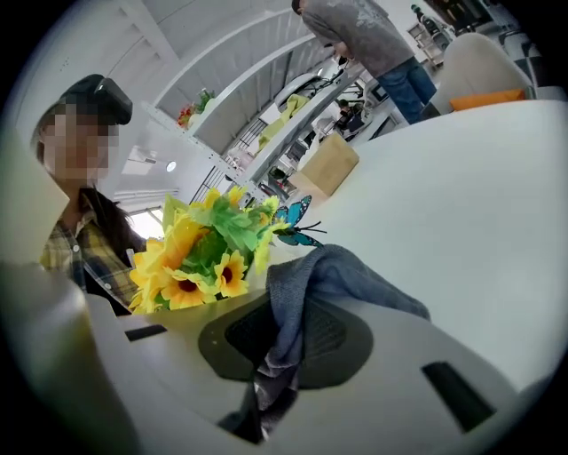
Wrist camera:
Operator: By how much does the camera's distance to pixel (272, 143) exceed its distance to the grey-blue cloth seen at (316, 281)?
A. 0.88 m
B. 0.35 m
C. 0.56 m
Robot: C.
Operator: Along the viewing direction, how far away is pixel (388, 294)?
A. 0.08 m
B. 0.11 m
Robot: A.
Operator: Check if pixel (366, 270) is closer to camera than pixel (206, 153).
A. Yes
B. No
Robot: A.
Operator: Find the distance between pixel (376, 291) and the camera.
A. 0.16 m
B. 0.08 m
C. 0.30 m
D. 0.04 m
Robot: B.
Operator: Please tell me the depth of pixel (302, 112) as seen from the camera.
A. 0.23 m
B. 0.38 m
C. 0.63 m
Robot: C.
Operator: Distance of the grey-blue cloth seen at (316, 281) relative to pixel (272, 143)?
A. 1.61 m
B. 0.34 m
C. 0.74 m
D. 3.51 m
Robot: C.
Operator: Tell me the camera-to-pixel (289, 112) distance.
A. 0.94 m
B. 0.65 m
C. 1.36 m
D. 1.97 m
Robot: B.
